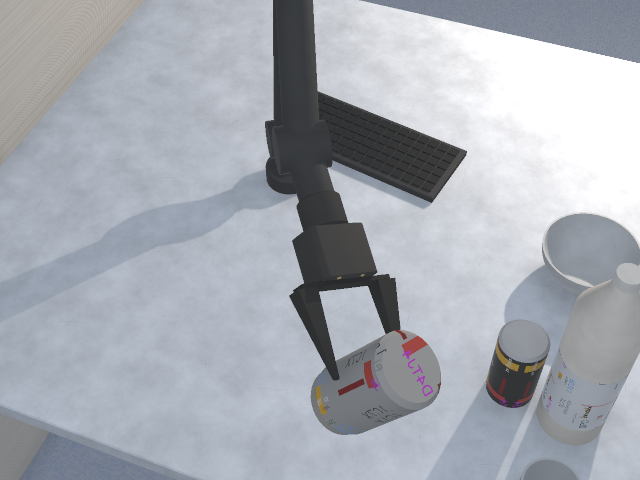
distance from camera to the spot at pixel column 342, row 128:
154.9 cm.
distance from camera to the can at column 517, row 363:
112.9 cm.
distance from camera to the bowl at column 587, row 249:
138.2 cm.
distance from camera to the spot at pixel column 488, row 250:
139.4 cm.
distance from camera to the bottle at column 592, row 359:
103.1 cm.
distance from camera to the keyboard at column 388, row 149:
151.5 cm.
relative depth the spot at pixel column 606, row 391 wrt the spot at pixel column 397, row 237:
-33.6 cm.
